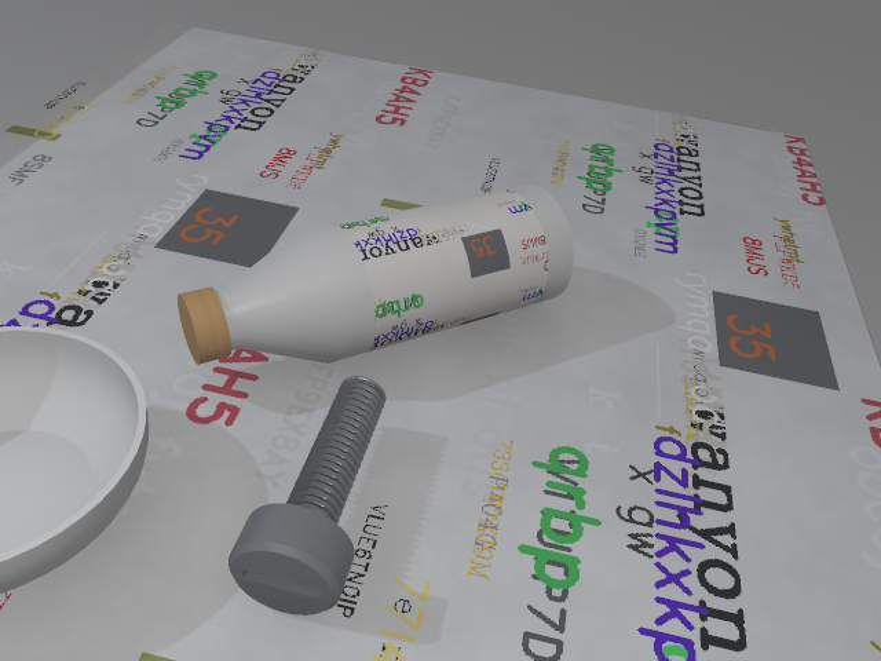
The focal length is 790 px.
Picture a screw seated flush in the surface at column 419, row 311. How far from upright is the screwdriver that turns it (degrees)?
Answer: 85°
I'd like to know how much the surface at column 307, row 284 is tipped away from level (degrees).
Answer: 43°
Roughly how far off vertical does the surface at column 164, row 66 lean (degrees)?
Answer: 90°
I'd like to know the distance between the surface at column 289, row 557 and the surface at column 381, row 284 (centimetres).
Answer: 13 cm
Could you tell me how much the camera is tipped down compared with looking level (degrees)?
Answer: 40°
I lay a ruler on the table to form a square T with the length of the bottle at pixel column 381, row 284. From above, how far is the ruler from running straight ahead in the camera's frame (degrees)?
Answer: 29°
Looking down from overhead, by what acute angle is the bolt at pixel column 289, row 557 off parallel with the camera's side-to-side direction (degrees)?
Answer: 78°
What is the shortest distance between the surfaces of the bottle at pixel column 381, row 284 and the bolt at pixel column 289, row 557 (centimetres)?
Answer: 2 cm
